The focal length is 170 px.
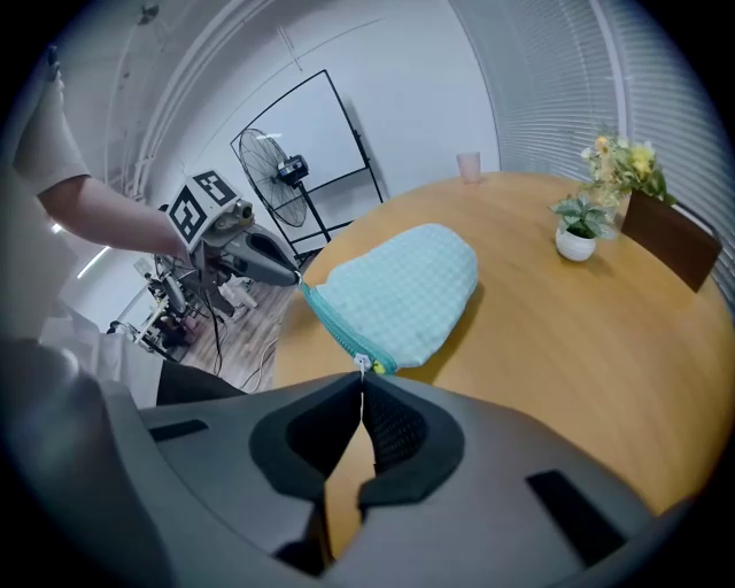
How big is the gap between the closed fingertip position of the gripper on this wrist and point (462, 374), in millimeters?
111

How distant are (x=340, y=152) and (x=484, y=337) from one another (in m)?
1.77

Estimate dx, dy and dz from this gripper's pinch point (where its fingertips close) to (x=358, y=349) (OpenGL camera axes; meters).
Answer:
(0.001, 0.007, -0.025)

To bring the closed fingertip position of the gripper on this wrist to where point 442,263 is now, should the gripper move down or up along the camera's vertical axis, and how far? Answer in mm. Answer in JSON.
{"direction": "up", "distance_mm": 81}

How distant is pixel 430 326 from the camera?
0.493 ft

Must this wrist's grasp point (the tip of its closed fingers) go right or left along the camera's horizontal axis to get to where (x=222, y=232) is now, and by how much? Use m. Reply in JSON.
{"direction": "left", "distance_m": 0.174}

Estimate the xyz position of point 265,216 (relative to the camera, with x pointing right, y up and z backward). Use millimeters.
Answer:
(-1516, 1117, -2309)

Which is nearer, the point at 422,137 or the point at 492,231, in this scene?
the point at 492,231

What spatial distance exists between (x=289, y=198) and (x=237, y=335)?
66.96 inches

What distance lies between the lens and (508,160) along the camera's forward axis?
3.047 ft

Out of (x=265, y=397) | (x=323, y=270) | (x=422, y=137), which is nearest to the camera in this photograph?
(x=265, y=397)

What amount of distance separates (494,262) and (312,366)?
0.30 m

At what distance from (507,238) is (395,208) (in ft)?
1.20

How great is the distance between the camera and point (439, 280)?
168mm

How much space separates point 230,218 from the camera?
0.18 meters

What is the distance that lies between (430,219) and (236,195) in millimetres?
388

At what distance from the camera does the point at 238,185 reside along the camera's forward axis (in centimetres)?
198.3

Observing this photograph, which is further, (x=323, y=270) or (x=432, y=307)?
(x=323, y=270)

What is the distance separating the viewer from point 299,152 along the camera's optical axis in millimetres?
1348

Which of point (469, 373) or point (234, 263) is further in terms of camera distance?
point (234, 263)

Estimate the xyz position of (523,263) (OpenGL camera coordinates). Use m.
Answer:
(0.228, 0.039, -0.200)

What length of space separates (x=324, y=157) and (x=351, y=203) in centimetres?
64.9

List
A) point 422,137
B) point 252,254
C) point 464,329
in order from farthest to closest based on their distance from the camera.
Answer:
point 422,137 > point 252,254 > point 464,329

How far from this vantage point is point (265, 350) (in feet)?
4.73

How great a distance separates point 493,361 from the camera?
0.14 meters

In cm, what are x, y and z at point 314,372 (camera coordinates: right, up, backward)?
(-6.7, -10.7, -20.8)

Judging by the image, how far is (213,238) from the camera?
0.542ft
